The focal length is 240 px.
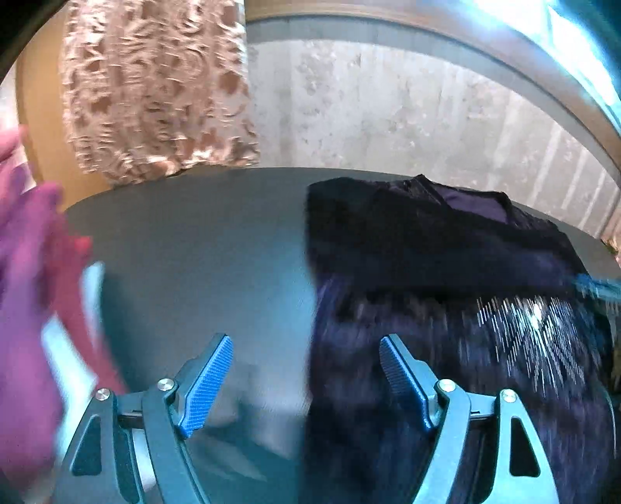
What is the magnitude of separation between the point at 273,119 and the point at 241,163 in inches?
6.48

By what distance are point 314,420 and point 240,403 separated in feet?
0.200

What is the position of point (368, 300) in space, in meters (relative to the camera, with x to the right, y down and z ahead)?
(0.056, 0.031, 0.209)

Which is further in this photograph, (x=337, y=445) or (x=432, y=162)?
(x=432, y=162)

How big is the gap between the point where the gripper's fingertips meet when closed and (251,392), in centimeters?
9.2

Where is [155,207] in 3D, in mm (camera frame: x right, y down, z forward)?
(-269, -104, 351)

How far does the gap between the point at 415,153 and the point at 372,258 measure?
404mm

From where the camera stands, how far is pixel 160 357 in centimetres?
18.4

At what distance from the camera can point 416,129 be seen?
1.419 feet

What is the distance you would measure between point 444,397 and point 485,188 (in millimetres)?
641

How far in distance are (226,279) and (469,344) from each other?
25.2cm

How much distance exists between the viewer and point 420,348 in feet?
0.580

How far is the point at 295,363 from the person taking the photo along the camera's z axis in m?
0.187

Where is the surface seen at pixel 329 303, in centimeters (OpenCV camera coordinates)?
(2.1, 3.4, 21.5)

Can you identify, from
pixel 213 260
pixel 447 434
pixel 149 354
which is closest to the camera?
pixel 447 434

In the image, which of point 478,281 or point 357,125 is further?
point 357,125

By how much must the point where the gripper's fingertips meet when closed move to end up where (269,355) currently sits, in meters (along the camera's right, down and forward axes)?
(-0.031, 0.041, 0.061)

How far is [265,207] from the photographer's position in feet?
1.085

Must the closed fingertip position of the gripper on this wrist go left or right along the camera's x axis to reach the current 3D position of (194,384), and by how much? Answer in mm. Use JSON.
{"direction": "left", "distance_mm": 41}

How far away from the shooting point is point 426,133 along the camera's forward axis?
0.432 m

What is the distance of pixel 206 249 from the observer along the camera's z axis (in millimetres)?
278

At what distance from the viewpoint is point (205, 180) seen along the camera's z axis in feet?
1.311

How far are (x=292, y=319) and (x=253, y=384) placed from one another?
0.069 meters

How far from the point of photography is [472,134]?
388 millimetres

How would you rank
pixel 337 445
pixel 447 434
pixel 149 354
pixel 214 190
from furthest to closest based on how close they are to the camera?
pixel 214 190
pixel 149 354
pixel 337 445
pixel 447 434

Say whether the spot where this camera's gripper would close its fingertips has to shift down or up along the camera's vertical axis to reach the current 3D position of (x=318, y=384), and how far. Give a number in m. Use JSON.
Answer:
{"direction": "down", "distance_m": 0.060}

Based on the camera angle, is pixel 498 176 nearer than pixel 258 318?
No
